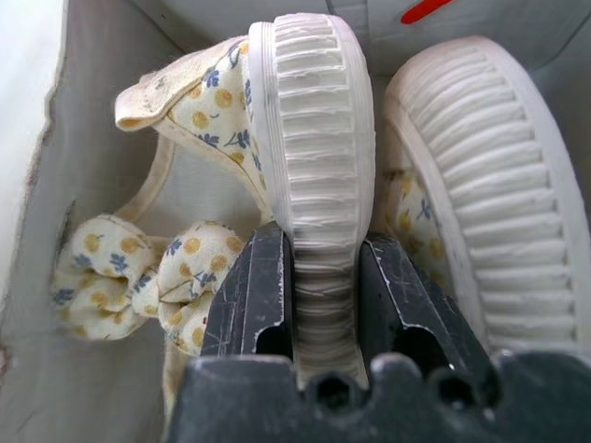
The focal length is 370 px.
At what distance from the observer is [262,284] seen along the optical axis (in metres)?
0.066

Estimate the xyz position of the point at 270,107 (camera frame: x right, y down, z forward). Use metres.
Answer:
(-0.005, -0.024, 0.078)

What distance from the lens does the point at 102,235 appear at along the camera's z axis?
113 millimetres

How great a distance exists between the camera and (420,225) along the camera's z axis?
8.9 cm

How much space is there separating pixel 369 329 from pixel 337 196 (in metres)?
0.028

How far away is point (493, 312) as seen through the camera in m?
0.075

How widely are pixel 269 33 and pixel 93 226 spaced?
3.16 inches

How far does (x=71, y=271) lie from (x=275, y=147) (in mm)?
86

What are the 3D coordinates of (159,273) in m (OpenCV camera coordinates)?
(-0.039, 0.015, 0.105)

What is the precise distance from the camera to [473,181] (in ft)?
0.253

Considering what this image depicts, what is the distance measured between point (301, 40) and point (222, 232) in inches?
2.13

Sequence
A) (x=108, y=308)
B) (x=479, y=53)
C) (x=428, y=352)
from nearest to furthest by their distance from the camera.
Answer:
(x=428, y=352) < (x=479, y=53) < (x=108, y=308)

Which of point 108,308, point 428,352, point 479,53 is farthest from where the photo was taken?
point 108,308

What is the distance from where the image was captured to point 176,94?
0.322 feet

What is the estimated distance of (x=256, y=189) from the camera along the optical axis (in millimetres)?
105

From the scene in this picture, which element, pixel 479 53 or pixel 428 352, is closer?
pixel 428 352

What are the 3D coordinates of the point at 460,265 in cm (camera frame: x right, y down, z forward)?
(3.6, 1.0, 8.0)

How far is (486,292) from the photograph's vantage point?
76mm

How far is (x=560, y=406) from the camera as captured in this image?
50 millimetres

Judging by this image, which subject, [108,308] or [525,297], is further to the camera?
[108,308]

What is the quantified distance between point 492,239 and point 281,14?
0.093 m
